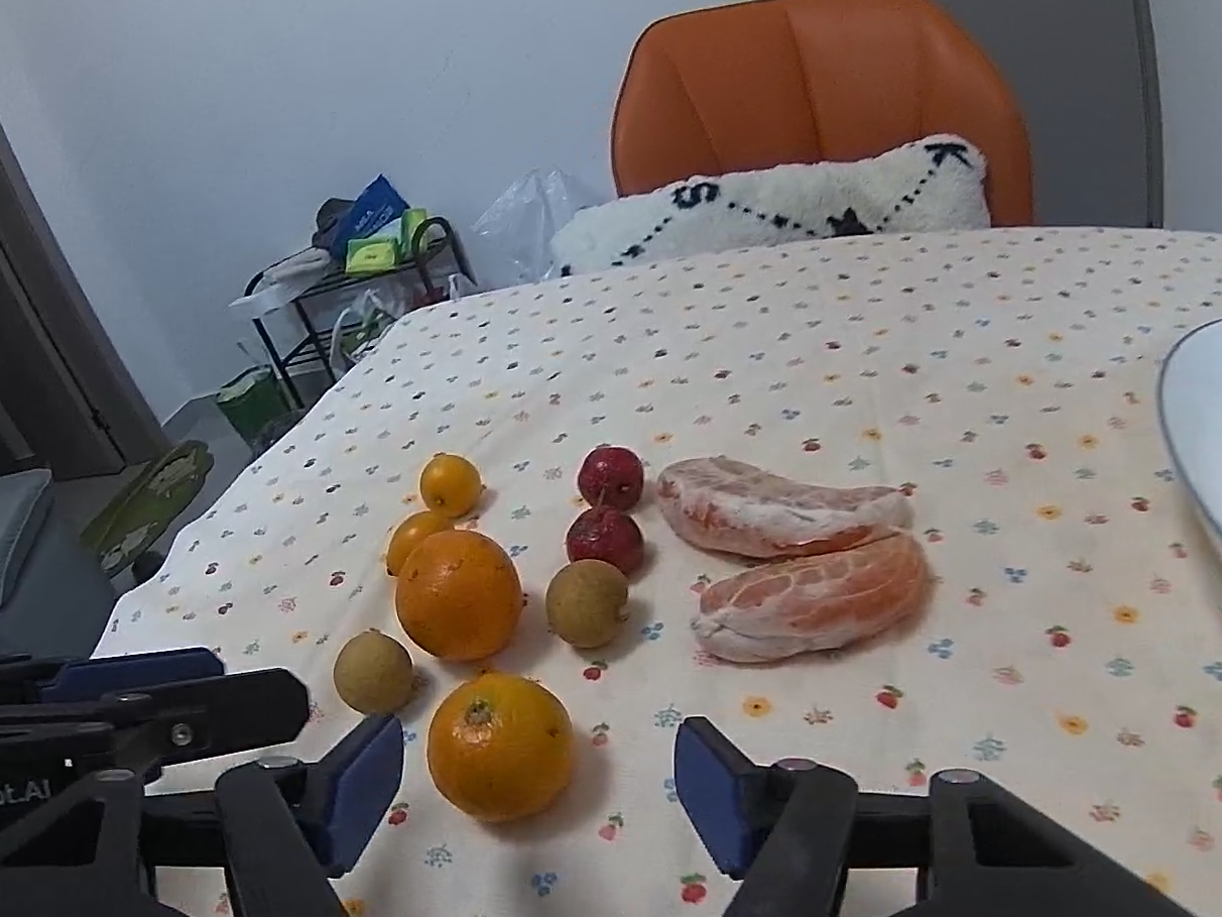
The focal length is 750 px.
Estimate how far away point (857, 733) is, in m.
0.178
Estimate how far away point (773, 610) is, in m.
0.195
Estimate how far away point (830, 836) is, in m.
0.075
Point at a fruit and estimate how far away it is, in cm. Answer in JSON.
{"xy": [501, 736], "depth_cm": 18.1}
